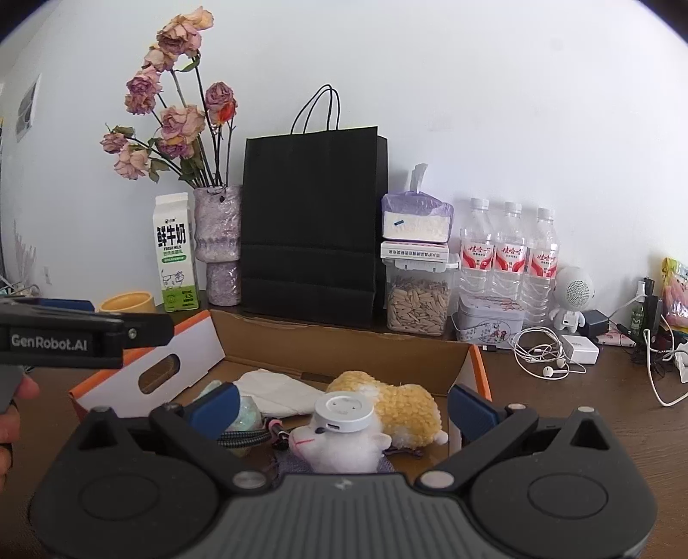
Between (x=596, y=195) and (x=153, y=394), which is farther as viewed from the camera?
(x=596, y=195)

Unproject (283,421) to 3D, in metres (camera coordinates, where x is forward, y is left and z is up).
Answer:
(0.300, 0.061, -0.109)

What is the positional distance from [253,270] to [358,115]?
35.3 cm

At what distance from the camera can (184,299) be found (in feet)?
1.900

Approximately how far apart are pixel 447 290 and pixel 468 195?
18.9 centimetres

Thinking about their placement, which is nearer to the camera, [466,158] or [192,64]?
[192,64]

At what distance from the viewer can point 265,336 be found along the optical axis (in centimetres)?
37.9

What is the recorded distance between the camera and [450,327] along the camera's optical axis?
0.512 meters

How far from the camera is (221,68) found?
0.547 metres

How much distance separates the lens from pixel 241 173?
2.025ft

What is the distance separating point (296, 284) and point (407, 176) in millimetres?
278

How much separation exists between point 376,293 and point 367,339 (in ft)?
0.679

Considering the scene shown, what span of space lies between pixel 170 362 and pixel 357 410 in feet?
0.776

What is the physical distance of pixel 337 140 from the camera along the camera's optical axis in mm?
457

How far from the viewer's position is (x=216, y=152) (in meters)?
0.482

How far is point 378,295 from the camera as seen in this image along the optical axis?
0.543 meters

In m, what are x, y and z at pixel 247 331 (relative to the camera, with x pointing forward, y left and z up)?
(0.383, 0.120, -0.026)

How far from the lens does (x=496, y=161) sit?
48.2cm

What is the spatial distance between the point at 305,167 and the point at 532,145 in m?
0.413

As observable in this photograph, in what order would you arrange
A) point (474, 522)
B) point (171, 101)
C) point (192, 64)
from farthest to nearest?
point (171, 101) > point (192, 64) > point (474, 522)

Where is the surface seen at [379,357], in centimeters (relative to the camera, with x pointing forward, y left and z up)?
(34.5, -3.8, -5.1)

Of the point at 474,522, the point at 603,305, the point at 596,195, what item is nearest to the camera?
the point at 474,522

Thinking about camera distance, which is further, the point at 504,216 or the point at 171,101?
the point at 171,101
